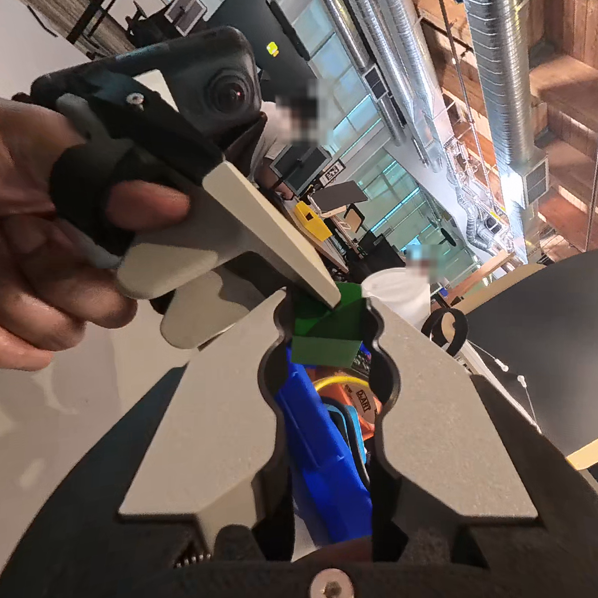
<question>Is point (248, 111) at a shallower depth than point (168, 309)? (Y/N)</question>
<answer>N</answer>
<question>Give me the direct distance from point (198, 295) to point (485, 471). I need it in cm. Leave out the unit.</question>
<answer>14.6</answer>
<question>In this picture, how far from the camera is point (205, 275) (cm)? Leave out the unit.</question>
<answer>18.5</answer>
<question>Which is further off, point (198, 295) or point (323, 280)?</question>
<answer>point (198, 295)</answer>
<question>I need to know if point (290, 207) is closer than 200 centimeters to the camera. (Y/N)</question>
<answer>N</answer>
<question>What's the z-distance of point (485, 471) from the camera (cm)? Leave out the unit.</question>
<answer>6.6</answer>
<question>How much distance lies between point (248, 111) and point (323, 280), point to point (cm)? Leave out the unit.</question>
<answer>15.1</answer>
